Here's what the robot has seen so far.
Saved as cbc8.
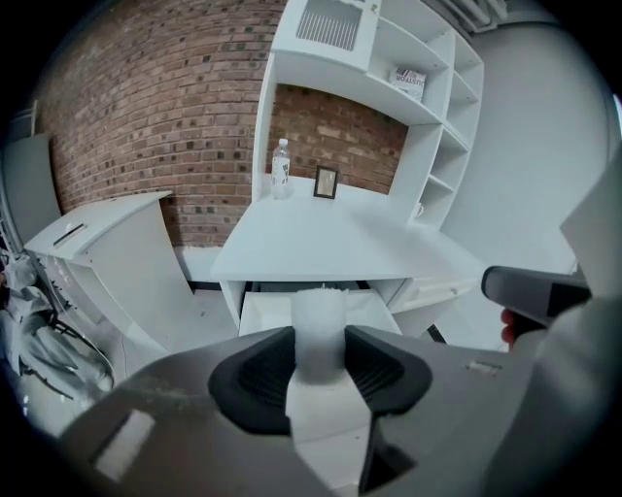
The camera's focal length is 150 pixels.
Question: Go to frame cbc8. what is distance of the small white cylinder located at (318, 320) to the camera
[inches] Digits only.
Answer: 3.8

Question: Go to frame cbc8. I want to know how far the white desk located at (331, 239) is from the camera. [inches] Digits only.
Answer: 13.6

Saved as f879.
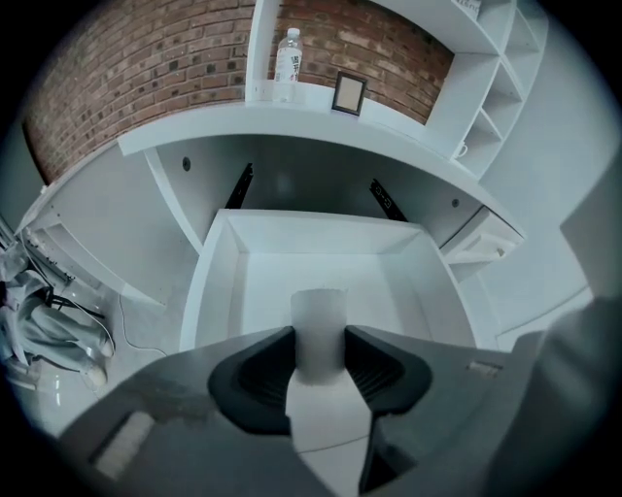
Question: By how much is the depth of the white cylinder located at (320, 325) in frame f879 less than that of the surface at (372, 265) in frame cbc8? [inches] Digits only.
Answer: 7.4

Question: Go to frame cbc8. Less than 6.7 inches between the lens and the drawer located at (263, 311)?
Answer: No.

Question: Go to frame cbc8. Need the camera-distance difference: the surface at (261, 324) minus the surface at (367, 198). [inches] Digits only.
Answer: -17.0

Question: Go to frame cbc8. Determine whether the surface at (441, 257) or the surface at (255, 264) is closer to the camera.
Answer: surface at (255, 264)

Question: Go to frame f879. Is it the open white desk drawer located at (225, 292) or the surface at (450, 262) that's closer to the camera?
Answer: open white desk drawer located at (225, 292)

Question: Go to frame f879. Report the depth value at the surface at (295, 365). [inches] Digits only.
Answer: 4.0

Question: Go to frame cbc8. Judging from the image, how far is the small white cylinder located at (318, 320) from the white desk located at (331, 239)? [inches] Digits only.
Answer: 10.4

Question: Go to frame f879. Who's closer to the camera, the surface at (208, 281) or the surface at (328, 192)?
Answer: surface at (208, 281)

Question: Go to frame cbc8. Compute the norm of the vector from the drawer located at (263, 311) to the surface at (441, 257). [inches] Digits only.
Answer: 22.5

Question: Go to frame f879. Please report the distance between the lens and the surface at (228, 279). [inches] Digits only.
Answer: 7.2

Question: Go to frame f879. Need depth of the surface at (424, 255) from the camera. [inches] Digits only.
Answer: 8.8

